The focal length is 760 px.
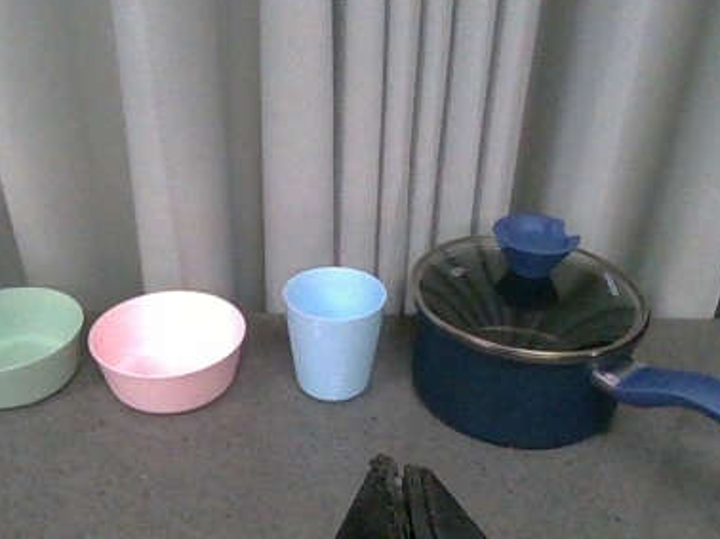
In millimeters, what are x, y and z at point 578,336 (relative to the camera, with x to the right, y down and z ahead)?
(143, 44, 505)

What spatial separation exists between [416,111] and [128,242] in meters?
0.275

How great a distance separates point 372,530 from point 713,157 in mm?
624

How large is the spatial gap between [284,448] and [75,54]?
34.4 centimetres

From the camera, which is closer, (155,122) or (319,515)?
(319,515)

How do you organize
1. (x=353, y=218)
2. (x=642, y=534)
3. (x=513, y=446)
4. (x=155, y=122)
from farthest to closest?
(x=353, y=218) → (x=155, y=122) → (x=513, y=446) → (x=642, y=534)

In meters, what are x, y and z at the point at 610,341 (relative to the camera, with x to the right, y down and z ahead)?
(0.163, 0.048, 0.500)

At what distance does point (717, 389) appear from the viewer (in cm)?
44.6

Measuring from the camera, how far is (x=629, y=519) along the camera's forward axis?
0.479 metres

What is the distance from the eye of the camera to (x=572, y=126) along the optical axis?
2.051ft

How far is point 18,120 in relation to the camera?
0.576m

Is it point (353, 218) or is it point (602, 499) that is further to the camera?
point (353, 218)

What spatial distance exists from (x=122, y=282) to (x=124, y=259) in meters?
0.027

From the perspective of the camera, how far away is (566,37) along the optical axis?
598mm

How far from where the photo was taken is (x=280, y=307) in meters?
0.677

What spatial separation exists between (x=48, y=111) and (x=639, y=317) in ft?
1.531

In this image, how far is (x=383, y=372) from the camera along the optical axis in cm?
60.5

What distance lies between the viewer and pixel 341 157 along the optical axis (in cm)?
60.6

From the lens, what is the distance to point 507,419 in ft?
1.703

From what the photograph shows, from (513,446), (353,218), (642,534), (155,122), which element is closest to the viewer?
(642,534)

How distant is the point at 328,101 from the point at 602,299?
0.810 ft

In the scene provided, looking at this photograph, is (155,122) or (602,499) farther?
(155,122)

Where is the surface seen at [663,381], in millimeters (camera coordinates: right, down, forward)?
(184, 69, 466)
